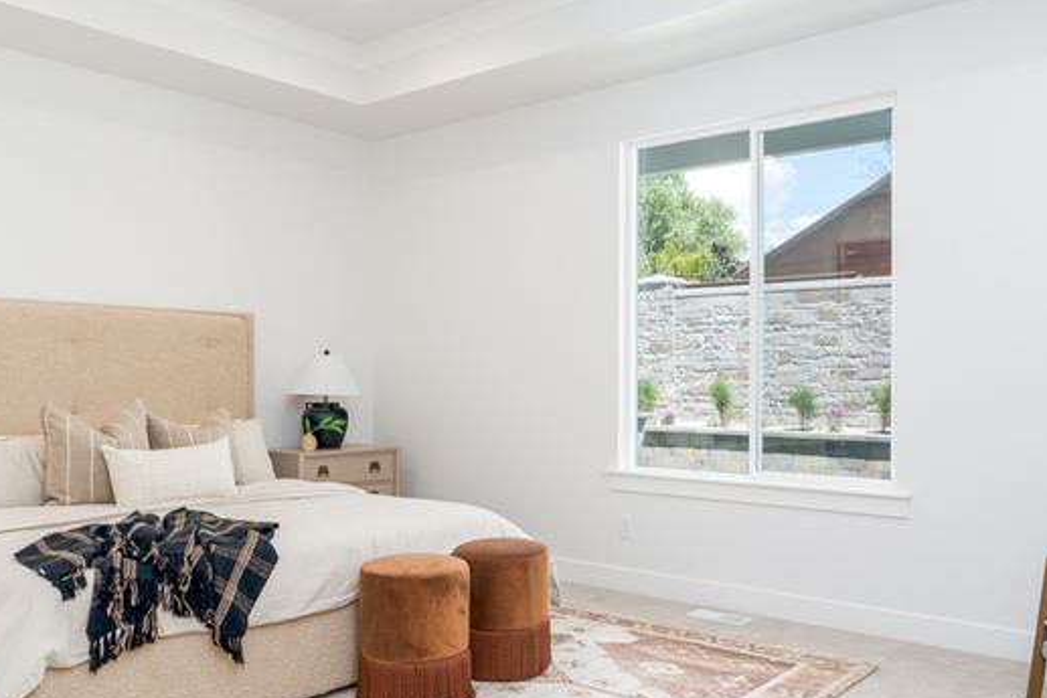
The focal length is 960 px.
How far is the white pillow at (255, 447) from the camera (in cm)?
478.5
